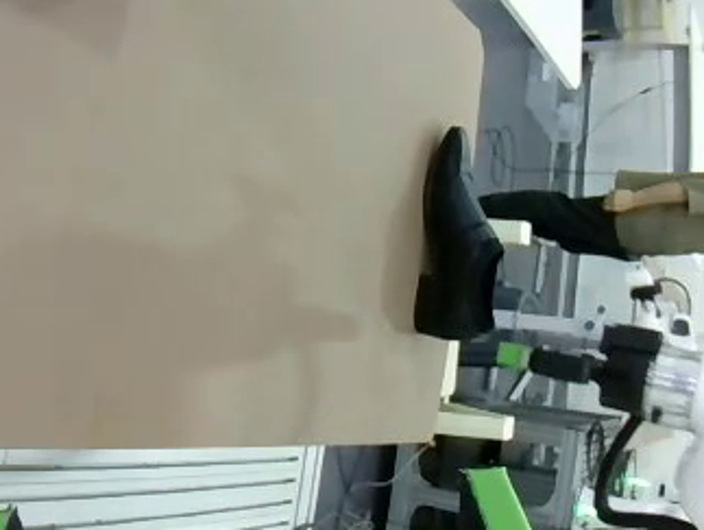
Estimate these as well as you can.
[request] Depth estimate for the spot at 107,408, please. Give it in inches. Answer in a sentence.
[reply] The depth of the spot at 107,408 is 23 inches.
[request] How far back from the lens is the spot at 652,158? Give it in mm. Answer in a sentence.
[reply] From the viewpoint of this photo, the spot at 652,158 is 3837 millimetres away.
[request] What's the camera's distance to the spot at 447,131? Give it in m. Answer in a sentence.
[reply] Along the camera's viewing axis, the spot at 447,131 is 1.02 metres out.
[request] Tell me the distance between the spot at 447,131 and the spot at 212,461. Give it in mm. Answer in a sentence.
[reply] A straight line from the spot at 447,131 to the spot at 212,461 would be 509 millimetres long.
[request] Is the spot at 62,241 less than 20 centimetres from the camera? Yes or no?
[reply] No
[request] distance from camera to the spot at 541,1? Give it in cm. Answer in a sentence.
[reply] The estimated depth of the spot at 541,1 from the camera is 137 centimetres.
